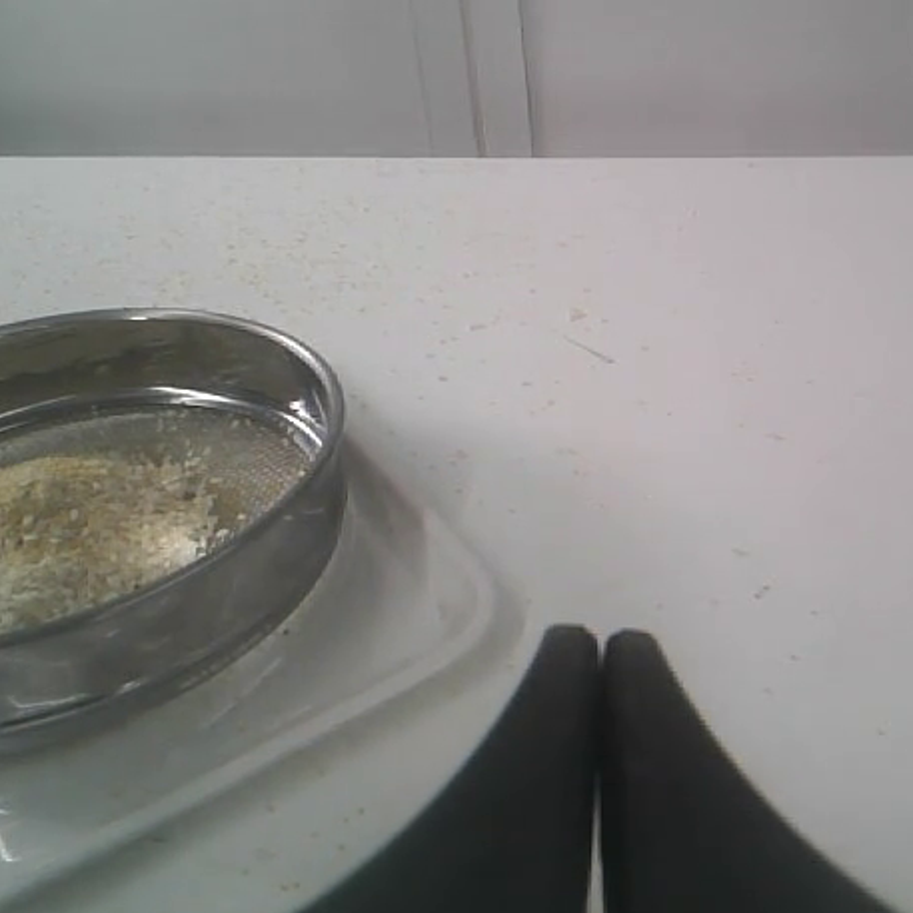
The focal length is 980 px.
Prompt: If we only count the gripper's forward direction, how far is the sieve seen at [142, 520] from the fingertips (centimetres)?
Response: Approximately 24.1 centimetres.

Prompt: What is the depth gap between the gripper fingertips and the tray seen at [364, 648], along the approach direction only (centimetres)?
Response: Approximately 19.8 centimetres.

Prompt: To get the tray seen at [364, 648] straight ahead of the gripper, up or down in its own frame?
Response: Down.

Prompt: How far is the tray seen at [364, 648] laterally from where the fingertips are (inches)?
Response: Left: 3.1 inches.

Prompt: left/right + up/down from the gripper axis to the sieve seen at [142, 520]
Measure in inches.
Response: Left: 6.7 inches; down: 3.5 inches.

